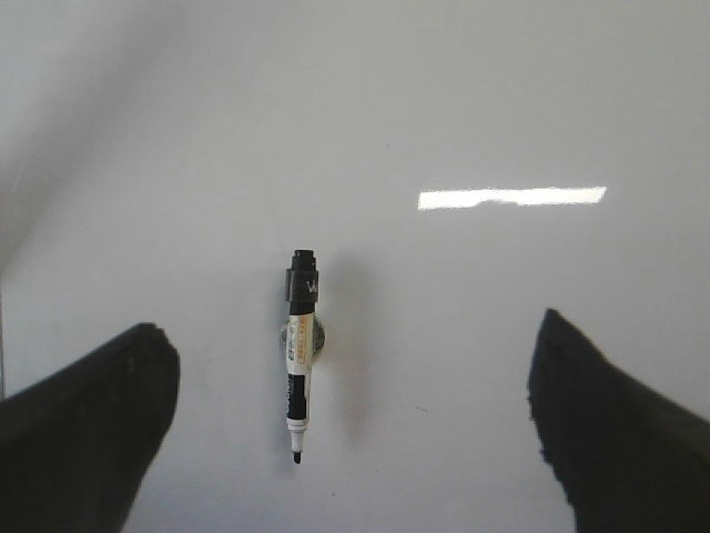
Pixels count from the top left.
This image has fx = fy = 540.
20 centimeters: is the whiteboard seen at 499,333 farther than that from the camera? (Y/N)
Y
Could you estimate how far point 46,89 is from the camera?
Somewhere near 39.2 centimeters.
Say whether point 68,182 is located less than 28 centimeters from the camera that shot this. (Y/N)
N
